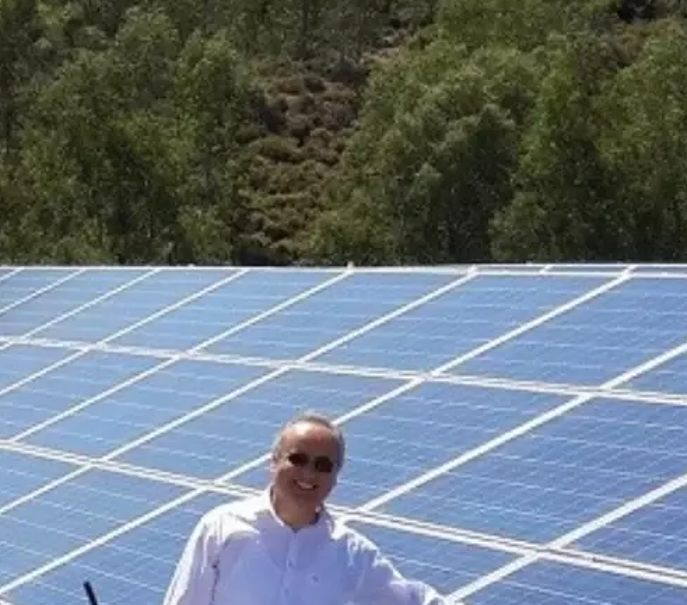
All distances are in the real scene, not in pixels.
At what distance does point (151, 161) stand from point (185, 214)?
1.50m

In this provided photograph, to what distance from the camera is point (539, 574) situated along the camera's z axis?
868 cm

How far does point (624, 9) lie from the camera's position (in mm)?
76870

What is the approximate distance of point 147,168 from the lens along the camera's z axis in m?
44.0

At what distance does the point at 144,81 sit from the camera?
6034cm

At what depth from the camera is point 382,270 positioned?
15444mm

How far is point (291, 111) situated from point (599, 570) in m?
64.3

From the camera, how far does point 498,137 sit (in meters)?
46.9

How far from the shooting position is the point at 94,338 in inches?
639

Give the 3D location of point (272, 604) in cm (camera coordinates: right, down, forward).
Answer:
(-26, 108, 691)

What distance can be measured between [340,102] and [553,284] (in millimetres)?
60628

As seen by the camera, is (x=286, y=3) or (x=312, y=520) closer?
(x=312, y=520)

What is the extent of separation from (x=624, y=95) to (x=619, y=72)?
16.0 ft

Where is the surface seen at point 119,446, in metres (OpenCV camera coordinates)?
(-1.48, 0.95, 12.59)

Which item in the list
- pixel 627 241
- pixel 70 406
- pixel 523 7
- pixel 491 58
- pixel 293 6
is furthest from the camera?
pixel 293 6

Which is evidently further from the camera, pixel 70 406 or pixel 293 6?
pixel 293 6

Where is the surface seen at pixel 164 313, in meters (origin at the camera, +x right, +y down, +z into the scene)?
(-1.53, 0.09, 16.34)

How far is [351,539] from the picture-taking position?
7.11m

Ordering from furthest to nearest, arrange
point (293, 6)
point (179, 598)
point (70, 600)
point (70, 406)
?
point (293, 6), point (70, 406), point (70, 600), point (179, 598)

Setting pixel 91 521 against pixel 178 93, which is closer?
pixel 91 521

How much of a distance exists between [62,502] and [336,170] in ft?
176

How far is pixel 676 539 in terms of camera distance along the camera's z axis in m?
8.55

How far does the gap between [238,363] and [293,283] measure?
2245mm
